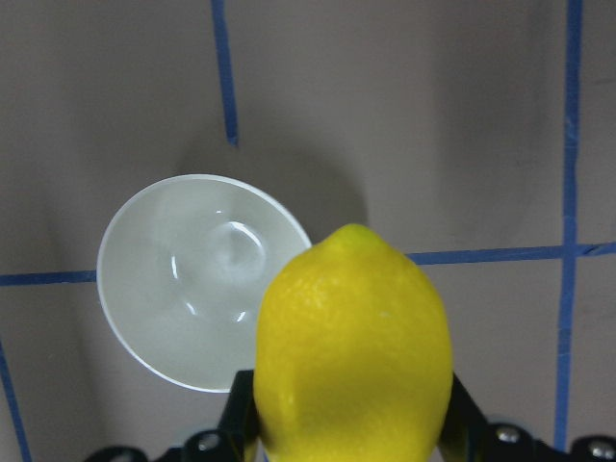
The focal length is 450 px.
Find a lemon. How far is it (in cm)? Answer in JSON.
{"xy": [353, 372], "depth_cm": 12.6}
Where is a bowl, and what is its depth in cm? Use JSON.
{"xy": [193, 250], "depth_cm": 36.0}
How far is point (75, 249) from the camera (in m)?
0.375
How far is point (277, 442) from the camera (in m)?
0.131
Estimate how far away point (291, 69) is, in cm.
32.3
